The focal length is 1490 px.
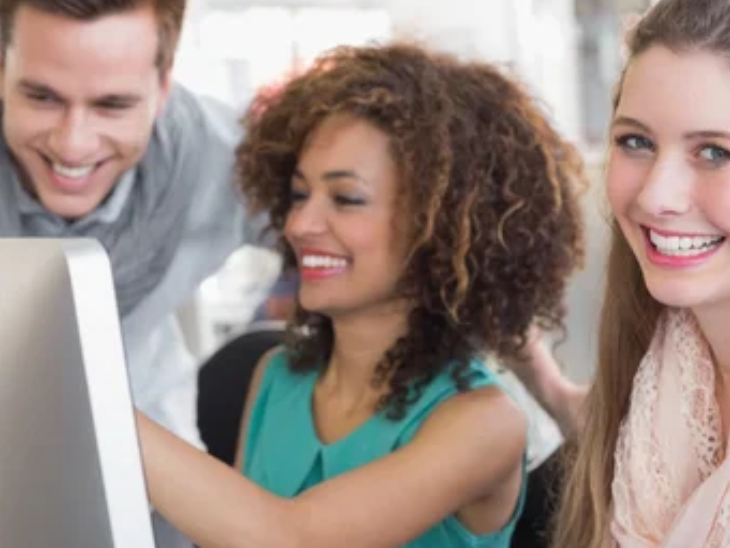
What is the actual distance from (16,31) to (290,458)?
61cm

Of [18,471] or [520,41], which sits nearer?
[18,471]

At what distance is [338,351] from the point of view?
1.70m

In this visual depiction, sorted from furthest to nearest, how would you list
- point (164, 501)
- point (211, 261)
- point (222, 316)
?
point (222, 316) → point (211, 261) → point (164, 501)

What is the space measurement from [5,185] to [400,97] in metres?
0.56

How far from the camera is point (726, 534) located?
3.82 ft

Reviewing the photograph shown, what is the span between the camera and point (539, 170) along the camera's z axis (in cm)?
167

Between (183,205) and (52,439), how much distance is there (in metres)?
1.25

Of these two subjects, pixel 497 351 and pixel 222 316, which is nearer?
pixel 497 351

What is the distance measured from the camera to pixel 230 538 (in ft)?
4.29

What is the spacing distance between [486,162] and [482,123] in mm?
48

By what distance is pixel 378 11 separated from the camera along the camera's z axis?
9.74 metres

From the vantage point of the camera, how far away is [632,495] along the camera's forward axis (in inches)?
50.6

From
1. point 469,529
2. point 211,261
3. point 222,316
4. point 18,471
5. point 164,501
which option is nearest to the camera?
point 18,471

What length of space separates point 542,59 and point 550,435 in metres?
7.33

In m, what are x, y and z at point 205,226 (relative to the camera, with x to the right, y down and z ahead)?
(-0.22, -0.06, 2.04)

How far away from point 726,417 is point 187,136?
3.18 feet

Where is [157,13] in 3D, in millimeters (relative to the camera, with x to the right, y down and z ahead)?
(-250, -313, 1807)

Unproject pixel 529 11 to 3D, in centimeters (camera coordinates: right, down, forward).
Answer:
(100, -160, 906)

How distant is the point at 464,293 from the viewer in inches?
62.9

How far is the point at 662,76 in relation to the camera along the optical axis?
1202 mm

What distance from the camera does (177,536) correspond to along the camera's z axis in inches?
79.4

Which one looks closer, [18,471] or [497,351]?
[18,471]
